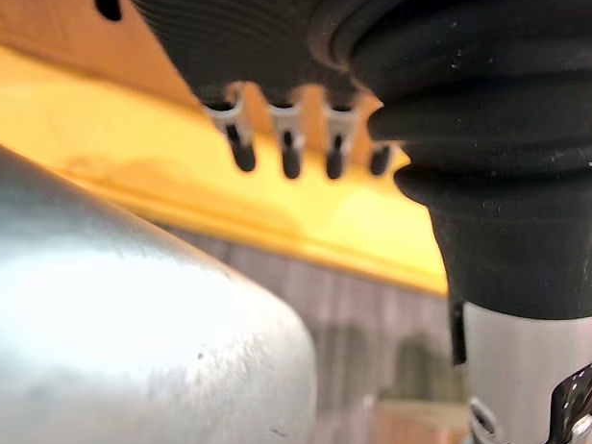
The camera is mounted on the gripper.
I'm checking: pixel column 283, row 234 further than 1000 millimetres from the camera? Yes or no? No
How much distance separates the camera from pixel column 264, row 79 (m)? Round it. Around 0.10 metres
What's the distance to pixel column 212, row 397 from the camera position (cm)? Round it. Around 9 centimetres
